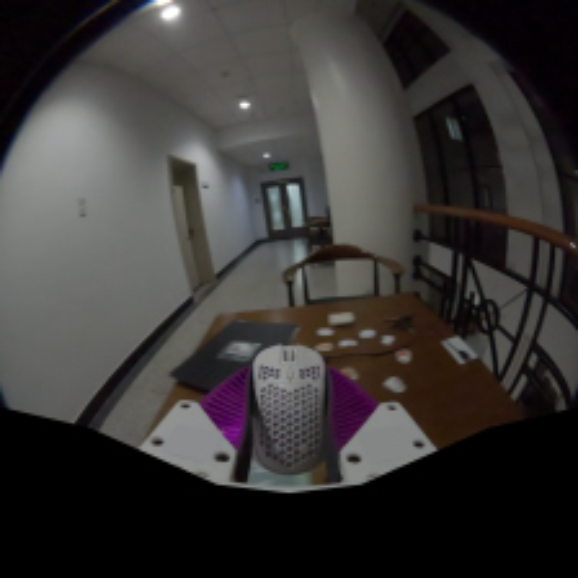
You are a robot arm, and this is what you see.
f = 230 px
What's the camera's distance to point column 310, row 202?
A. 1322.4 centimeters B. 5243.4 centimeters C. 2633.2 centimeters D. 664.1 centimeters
D
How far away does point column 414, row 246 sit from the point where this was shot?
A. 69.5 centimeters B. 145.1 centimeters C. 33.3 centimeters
B
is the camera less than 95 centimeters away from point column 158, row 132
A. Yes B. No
B
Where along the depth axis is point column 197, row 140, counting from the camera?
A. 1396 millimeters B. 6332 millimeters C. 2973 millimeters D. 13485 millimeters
C
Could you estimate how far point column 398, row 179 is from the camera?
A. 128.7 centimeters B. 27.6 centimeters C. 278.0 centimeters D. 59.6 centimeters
A
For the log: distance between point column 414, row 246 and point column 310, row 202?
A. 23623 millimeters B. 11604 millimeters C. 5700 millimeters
C
